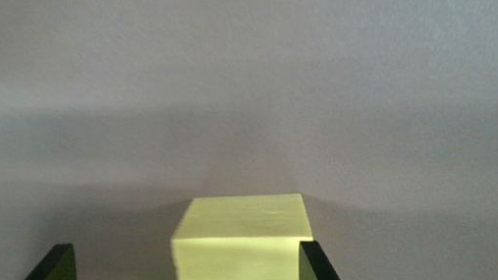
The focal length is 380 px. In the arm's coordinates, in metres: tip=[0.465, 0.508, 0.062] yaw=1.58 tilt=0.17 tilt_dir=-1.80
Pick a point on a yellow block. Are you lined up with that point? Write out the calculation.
Yellow block: pixel (235, 246)
Spot straight below the gripper: (187, 248)
Error right in the image ≈ 0.020 m
Error up in the image ≈ 0.004 m
Image right, in the arm's axes = (cos(yaw), sin(yaw)) = (cos(1.58), sin(1.58)) = (-0.009, 1.000)
Image up, in the arm's axes = (-sin(yaw), cos(yaw)) = (-1.000, -0.009)
Move = error right × image right + error up × image up = 0.020 × (-0.009, 1.000) + 0.004 × (-1.000, -0.009) = (-0.004, 0.020) m
New position = tip + move = (0.465, 0.508) + (-0.004, 0.020) = (0.461, 0.528) m
Length of the move = √((-0.004)² + 0.020²) = 0.02040 m
Lined up (within 0.02 m)? 0.02040 ≥ 0.02, so no
